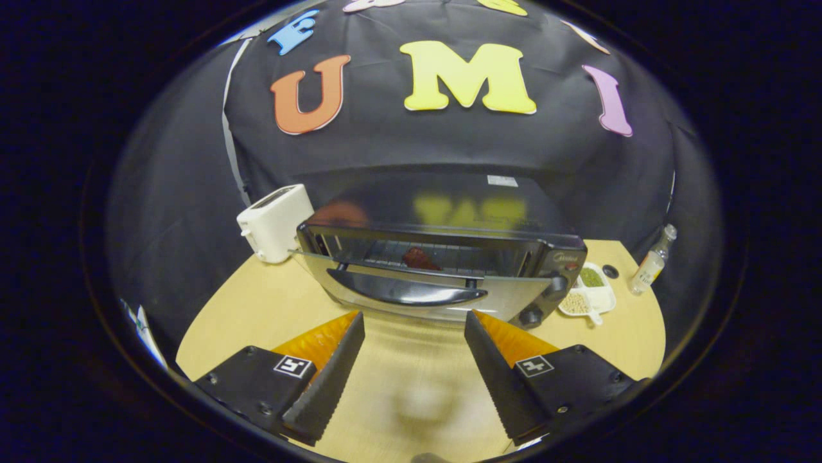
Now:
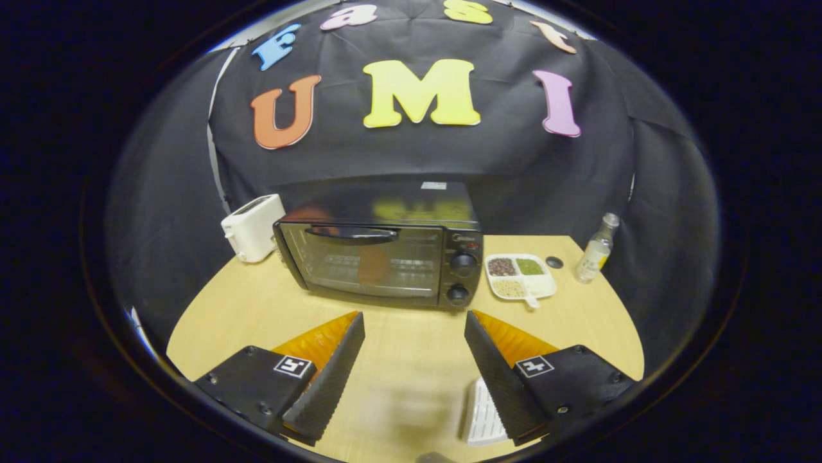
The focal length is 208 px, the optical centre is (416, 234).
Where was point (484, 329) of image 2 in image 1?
on the gripper
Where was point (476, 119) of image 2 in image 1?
[533, 108]
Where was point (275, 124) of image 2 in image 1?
[298, 107]
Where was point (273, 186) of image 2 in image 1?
[297, 175]
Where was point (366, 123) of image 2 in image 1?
[407, 105]
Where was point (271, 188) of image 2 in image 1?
[295, 177]
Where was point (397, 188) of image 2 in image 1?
[458, 180]
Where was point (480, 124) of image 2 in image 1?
[536, 114]
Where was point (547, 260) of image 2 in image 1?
[603, 268]
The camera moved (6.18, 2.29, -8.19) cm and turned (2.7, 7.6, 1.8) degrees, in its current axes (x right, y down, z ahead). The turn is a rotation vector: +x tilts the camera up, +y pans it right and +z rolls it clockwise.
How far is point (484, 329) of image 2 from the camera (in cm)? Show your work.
Match in image 1: it moves with the camera, so can't triangulate
Depth by eye ≈ 11.3 cm
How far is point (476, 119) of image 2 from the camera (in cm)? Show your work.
Match in image 1: (533, 108)
Lens distortion: too large to triangulate
Depth by eye ≈ 52.8 cm
